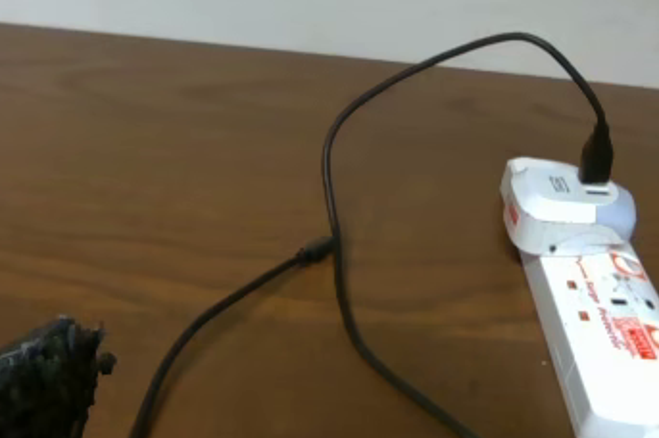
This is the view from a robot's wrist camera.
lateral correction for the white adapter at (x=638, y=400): right
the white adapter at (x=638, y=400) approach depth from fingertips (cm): 13.0
